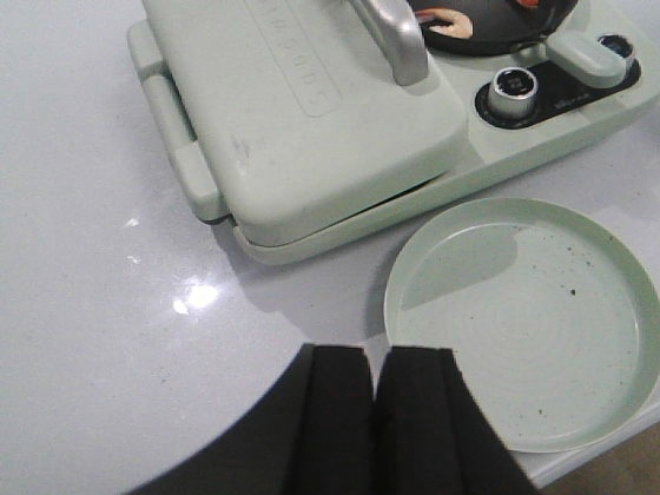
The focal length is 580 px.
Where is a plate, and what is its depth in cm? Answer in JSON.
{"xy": [546, 311], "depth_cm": 40.4}
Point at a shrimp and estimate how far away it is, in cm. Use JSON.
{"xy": [456, 26], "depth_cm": 47.2}
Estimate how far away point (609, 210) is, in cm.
45.0
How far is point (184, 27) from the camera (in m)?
0.417
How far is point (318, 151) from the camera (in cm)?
36.0
